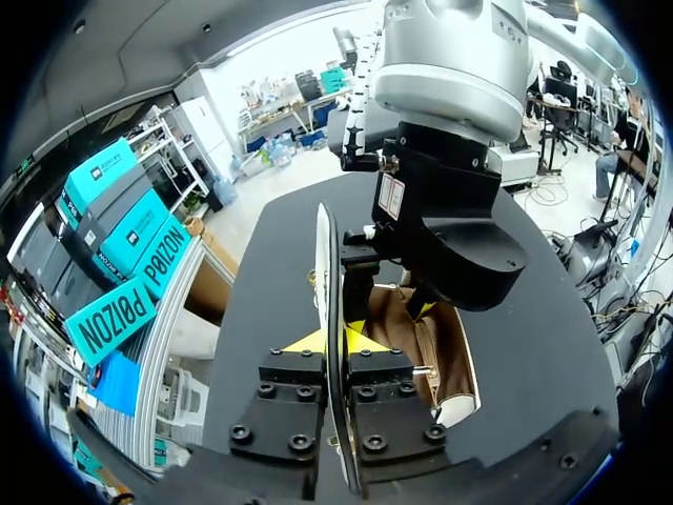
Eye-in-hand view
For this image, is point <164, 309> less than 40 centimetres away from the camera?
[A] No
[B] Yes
[A] No
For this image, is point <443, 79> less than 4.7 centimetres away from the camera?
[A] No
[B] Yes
[A] No
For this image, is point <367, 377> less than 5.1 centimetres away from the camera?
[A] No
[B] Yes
[A] No
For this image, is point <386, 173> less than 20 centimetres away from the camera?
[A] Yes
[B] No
[A] Yes
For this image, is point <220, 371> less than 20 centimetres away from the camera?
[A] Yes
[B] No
[B] No
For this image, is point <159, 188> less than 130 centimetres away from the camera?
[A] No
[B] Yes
[A] No
